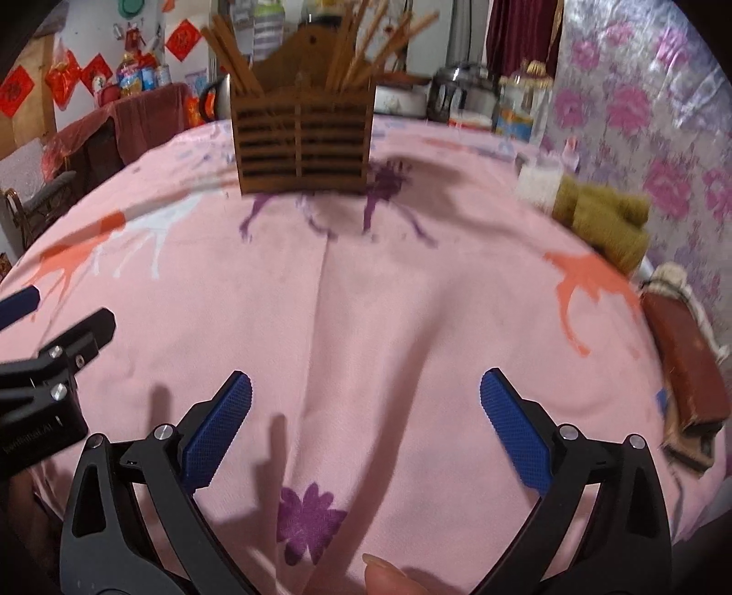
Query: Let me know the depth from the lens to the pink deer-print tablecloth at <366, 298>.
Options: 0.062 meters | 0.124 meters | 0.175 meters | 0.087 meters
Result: 0.175 meters
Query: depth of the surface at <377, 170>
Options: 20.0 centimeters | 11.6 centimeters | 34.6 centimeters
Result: 34.6 centimeters
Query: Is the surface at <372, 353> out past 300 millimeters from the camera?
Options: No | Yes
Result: No
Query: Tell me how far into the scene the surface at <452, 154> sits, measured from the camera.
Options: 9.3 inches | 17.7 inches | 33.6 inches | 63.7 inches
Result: 17.7 inches
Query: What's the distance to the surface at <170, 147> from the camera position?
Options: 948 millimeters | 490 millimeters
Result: 490 millimeters
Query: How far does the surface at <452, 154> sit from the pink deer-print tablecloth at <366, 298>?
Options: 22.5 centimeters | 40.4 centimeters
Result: 40.4 centimeters
